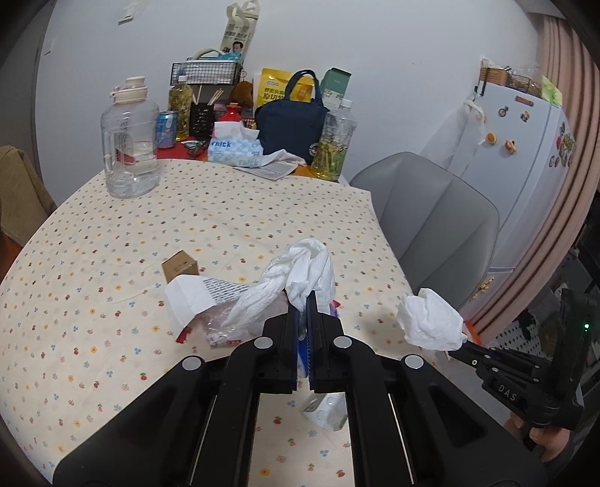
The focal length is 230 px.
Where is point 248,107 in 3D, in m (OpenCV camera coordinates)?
(-0.199, -0.518, 0.782)

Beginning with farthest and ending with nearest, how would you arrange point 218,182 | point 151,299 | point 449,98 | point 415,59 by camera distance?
point 449,98 → point 415,59 → point 218,182 → point 151,299

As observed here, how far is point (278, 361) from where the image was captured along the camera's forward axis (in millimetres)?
71

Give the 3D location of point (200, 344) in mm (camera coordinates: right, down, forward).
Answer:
(-99, 104, 196)

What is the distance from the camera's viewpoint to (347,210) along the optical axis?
500 mm

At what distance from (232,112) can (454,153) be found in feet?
3.65

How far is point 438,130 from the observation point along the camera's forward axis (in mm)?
937

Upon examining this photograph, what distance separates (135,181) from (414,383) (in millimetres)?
474

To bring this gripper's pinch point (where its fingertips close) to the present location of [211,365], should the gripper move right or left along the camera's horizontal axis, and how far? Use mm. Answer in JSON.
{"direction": "left", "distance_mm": 30}

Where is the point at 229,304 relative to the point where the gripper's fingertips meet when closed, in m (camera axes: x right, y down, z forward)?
(-0.065, 0.025, 0.070)

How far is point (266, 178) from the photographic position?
52.3 cm

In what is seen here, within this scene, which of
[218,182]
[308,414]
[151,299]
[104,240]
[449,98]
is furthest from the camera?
[449,98]

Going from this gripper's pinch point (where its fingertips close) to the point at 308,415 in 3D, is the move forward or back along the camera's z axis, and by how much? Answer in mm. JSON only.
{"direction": "forward", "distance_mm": 32}

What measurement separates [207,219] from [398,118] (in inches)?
39.25

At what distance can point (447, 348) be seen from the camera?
177 mm

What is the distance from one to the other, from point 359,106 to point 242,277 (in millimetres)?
935

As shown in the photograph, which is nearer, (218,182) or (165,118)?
(218,182)

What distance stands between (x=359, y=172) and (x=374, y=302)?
0.47 meters

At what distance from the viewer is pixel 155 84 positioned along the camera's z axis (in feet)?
2.26

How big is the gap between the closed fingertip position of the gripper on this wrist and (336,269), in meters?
0.21

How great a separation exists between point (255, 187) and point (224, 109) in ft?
1.69

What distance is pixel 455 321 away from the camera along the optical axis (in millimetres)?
184

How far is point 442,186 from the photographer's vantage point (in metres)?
0.56

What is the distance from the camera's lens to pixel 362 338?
0.25 meters

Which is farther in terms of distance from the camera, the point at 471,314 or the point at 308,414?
the point at 471,314

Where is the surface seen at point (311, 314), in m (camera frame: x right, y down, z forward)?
(0.005, 0.033, 0.098)

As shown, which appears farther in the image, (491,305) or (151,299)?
(491,305)
